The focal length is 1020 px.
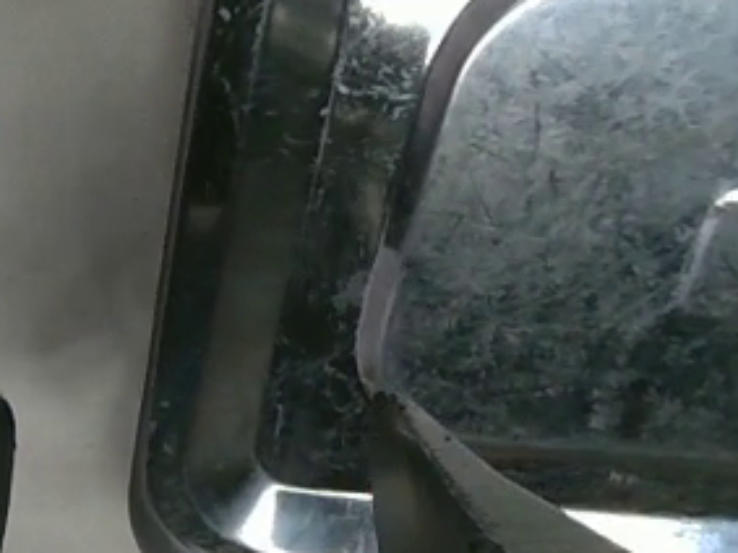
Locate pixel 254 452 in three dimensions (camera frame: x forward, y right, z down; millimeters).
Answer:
(180, -21, 31)

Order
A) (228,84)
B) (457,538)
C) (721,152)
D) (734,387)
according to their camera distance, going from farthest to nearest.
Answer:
1. (734,387)
2. (721,152)
3. (228,84)
4. (457,538)

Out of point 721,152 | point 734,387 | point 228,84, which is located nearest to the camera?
point 228,84

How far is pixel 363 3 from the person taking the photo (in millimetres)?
142

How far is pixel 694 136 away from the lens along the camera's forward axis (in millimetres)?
162

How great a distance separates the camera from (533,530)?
96 mm

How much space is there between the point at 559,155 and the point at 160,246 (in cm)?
6.3

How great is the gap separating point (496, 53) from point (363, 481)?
0.083m

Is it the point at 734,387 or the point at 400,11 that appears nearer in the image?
the point at 400,11

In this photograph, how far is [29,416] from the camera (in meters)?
0.172

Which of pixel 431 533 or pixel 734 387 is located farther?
pixel 734 387

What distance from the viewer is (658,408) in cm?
19.1

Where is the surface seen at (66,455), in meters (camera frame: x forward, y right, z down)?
(0.178, -0.054, 0.032)

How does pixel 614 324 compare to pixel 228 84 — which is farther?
pixel 614 324

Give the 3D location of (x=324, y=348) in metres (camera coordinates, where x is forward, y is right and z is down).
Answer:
(0.172, -0.008, 0.012)

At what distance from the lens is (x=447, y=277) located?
169 mm

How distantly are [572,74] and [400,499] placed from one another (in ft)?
0.226

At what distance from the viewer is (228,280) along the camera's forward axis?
161 millimetres

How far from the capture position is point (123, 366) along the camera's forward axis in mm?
169

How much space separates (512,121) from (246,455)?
0.074 metres

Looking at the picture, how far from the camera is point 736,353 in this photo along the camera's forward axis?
0.187 m

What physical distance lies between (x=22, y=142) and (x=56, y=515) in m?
0.076

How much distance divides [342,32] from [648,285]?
0.069 meters
